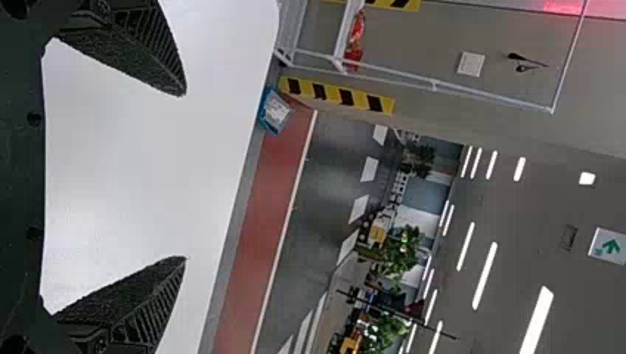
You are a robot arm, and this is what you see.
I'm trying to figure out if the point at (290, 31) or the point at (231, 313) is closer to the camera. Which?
The point at (290, 31).

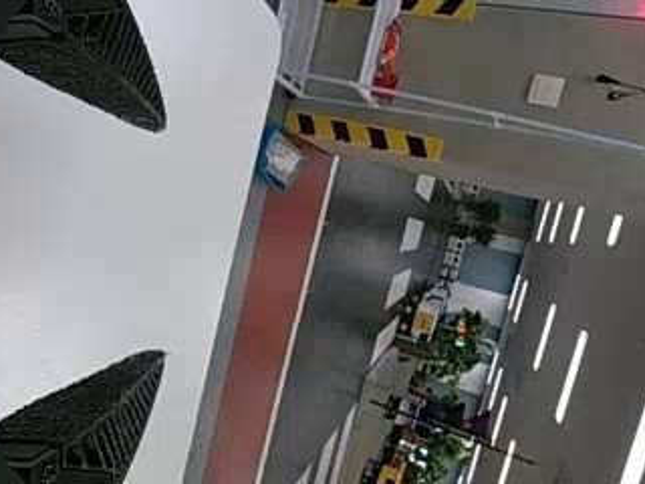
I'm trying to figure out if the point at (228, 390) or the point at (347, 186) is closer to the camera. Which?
The point at (228, 390).

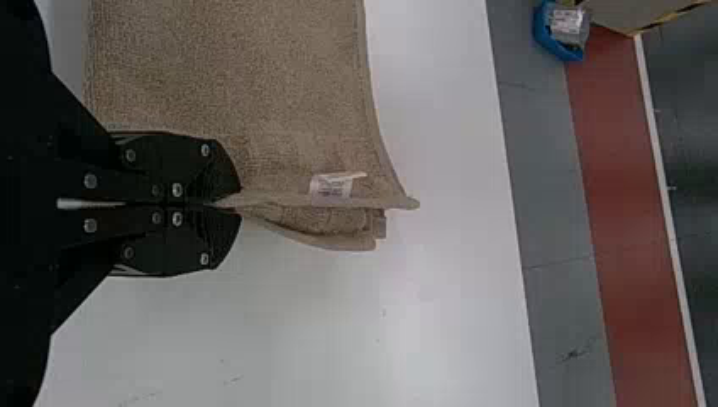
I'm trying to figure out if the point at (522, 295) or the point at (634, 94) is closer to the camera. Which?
The point at (522, 295).

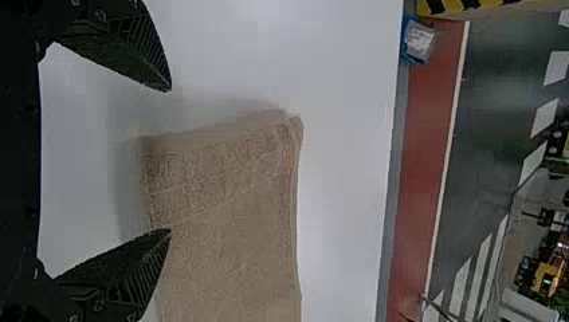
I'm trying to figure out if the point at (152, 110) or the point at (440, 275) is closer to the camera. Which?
The point at (152, 110).

